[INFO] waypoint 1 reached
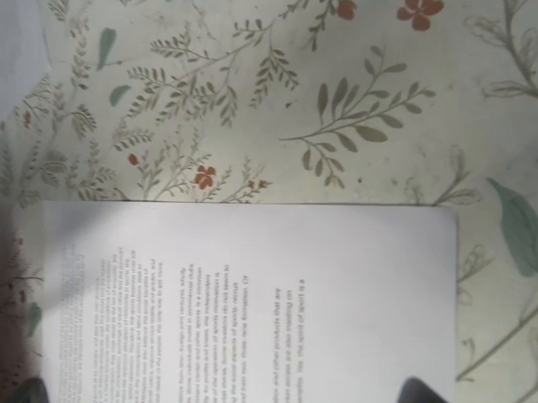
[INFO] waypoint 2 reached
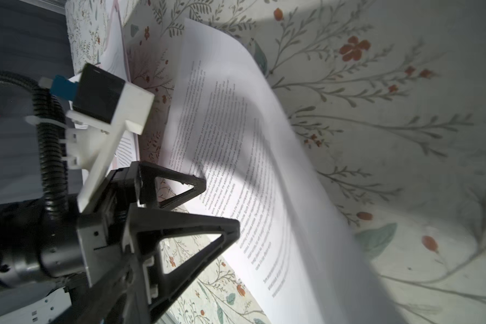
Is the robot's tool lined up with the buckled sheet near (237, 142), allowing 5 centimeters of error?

Yes

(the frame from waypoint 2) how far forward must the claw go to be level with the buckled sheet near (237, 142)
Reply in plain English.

11.6 centimeters more.

